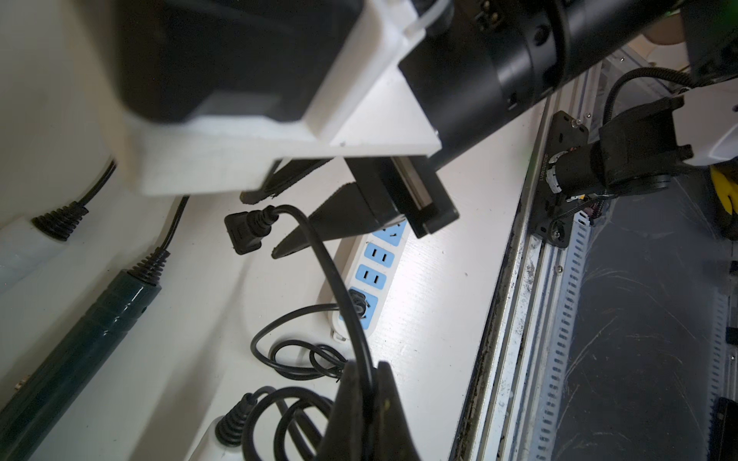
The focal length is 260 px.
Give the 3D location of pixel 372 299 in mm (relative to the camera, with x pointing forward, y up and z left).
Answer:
(273, -69, -5)

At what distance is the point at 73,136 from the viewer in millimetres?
234

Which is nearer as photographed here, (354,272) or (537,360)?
(354,272)

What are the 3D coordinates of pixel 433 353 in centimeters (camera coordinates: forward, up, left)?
(32.0, -14.3, -8.2)

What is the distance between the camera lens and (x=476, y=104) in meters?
0.104

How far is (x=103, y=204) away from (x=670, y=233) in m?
0.836

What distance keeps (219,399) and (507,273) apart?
37.4 cm

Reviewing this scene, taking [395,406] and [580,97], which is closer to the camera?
[395,406]

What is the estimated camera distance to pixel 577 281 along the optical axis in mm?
396

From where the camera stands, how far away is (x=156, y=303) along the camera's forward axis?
0.240 metres

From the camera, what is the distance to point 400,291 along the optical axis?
0.314 m

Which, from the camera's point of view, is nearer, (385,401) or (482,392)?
(385,401)

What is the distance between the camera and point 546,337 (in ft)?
1.209

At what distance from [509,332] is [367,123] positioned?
382 millimetres

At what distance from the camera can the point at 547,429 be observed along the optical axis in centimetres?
35.2

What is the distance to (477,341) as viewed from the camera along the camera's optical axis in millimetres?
340

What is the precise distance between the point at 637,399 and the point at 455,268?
0.379 metres

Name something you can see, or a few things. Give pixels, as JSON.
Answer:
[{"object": "black cord", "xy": [319, 255]}]
